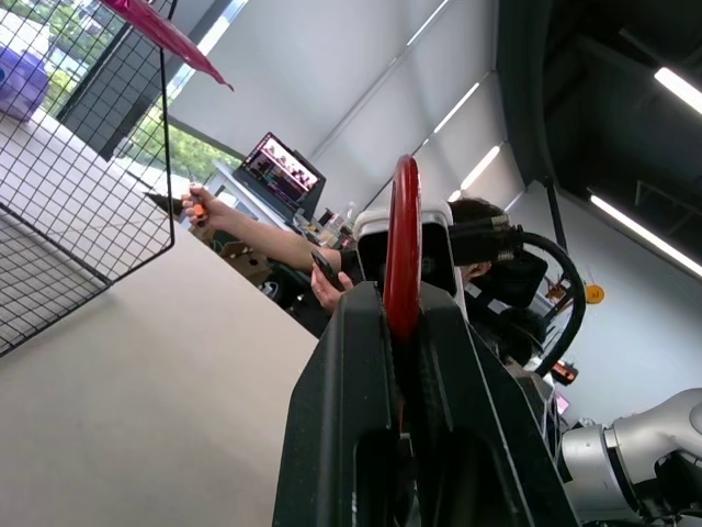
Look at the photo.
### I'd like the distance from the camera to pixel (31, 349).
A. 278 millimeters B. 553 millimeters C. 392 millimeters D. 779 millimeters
A

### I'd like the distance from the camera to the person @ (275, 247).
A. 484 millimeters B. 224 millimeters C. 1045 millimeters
C

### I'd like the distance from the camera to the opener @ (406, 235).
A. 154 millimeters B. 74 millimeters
B

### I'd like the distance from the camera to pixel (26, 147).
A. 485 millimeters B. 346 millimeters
A

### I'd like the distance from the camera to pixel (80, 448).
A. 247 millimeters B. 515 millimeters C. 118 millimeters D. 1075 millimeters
A

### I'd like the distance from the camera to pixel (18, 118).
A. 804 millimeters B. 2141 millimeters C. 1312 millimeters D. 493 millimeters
D

